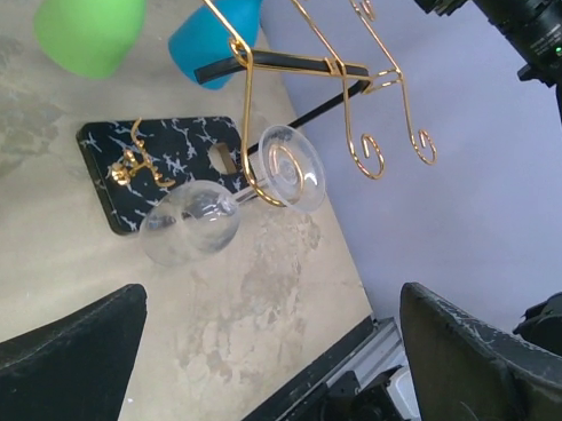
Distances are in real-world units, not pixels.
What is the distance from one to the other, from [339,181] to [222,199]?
0.56 meters

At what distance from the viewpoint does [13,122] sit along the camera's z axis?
1.603 ft

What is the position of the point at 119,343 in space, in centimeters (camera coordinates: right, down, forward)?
(-4.5, 3.8, 12.6)

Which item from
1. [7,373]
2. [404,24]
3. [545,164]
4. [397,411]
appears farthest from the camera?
[404,24]

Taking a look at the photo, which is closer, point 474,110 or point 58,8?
point 58,8

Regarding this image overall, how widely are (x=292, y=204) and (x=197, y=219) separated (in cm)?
11.4

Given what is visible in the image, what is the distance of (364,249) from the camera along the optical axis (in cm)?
90.8

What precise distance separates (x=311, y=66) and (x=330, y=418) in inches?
19.53

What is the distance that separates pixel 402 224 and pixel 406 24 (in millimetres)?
365

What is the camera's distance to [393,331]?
905 millimetres

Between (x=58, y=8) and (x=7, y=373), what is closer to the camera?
(x=7, y=373)

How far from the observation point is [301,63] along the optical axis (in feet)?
1.36

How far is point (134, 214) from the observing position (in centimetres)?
54.0

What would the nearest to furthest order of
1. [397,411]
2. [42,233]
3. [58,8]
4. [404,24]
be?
[58,8], [42,233], [397,411], [404,24]

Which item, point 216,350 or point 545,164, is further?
point 545,164

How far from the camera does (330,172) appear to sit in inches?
36.38

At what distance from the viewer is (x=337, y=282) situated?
2.733 feet

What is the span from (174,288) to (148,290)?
38 millimetres

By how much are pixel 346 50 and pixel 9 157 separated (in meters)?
0.62

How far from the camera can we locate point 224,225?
397mm

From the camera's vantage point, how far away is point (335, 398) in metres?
0.66

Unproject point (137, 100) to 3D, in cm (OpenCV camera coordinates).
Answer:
(-19.9, -15.3, 62.7)

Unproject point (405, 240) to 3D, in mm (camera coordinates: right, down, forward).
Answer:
(241, 59, 852)
